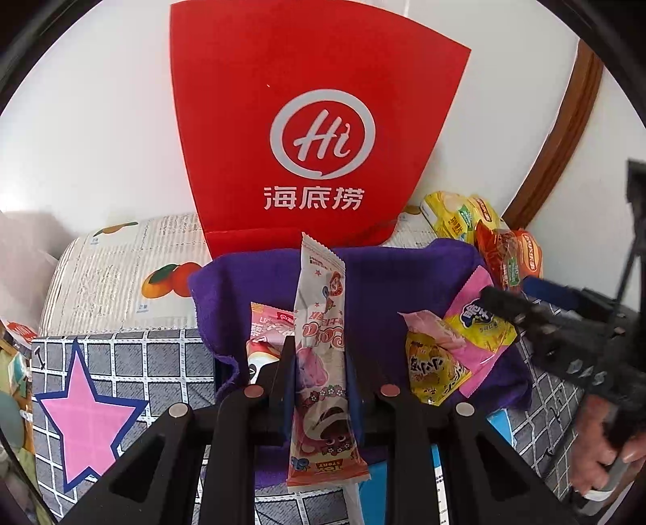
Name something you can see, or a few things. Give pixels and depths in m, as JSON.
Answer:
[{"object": "long wafer packet", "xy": [320, 355], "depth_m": 0.101}]

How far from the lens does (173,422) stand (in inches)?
2.21

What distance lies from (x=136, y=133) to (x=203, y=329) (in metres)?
0.26

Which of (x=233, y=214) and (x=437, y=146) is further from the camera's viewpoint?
(x=437, y=146)

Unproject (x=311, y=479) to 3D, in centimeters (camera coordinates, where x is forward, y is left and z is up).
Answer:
(8.0, 0.3, -8.4)

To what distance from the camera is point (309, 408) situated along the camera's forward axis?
9.0 centimetres

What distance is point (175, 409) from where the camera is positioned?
0.06m

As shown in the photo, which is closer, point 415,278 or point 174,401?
point 174,401

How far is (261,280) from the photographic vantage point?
0.811 feet

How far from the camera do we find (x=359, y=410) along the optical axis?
0.07 m

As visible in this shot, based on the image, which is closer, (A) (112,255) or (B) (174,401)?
(B) (174,401)

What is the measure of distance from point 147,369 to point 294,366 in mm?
189

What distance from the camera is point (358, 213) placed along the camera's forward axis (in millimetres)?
253

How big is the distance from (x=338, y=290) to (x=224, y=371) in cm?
12.4

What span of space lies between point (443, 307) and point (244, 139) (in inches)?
11.09

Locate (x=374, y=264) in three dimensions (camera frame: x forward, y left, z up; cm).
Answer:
(27.5, -6.2, 1.8)

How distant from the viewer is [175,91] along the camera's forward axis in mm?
110

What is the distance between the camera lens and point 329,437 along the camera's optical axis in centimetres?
8.6
